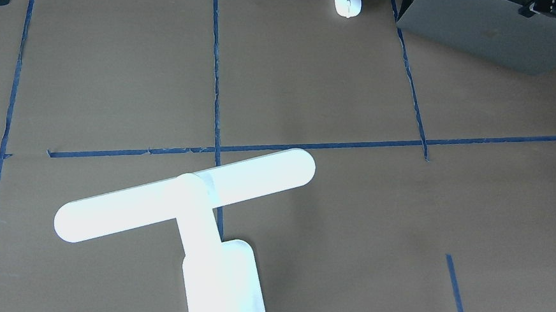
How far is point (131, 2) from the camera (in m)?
0.963
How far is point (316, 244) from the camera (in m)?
0.774
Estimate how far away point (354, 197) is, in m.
0.810
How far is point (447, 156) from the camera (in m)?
0.847
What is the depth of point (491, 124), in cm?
88.1
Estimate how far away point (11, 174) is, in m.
0.804
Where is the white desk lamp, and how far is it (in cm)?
(221, 280), 42.0 cm
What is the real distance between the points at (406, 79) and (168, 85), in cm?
49.2
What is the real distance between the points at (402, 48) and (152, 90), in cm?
53.3
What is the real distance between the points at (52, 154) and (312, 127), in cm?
49.2
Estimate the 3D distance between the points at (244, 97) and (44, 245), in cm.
44.4
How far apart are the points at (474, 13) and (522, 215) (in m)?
0.383
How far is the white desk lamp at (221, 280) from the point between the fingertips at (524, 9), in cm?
65.5
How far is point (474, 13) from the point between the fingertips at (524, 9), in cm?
7.7
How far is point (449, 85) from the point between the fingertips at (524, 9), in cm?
22.9
